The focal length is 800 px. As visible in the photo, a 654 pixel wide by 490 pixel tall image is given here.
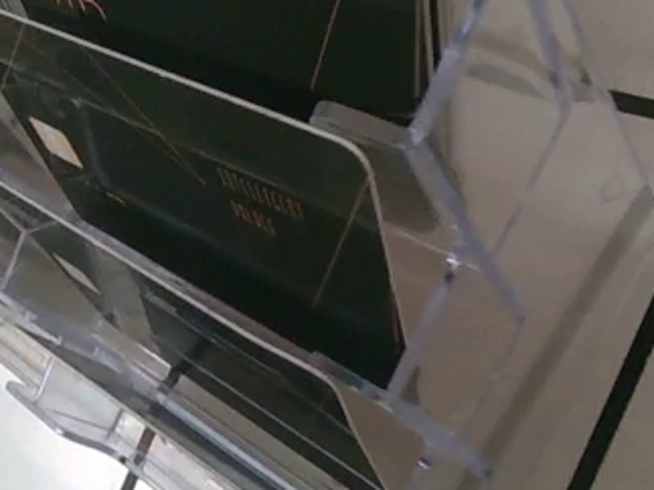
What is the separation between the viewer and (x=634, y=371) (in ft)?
0.492

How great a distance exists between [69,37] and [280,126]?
0.039m

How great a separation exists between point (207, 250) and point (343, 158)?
0.045m

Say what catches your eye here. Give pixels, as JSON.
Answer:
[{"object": "clear rack", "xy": [547, 150]}]

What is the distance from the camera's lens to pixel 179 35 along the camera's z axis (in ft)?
0.371

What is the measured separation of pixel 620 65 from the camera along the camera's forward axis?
167 mm

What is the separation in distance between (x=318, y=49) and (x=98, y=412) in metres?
0.148

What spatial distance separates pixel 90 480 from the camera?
0.207 metres

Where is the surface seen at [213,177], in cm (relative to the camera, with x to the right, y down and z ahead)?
(-1.5, -0.9, 10.8)

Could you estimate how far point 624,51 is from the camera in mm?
167

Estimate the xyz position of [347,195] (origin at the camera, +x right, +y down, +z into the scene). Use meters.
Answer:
(0.002, -0.005, 0.090)

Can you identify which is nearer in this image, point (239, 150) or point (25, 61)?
point (239, 150)

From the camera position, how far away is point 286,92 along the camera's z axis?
0.342 ft

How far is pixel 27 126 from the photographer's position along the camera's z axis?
14.3cm

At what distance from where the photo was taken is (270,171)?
9.6 centimetres

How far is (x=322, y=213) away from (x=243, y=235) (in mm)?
21
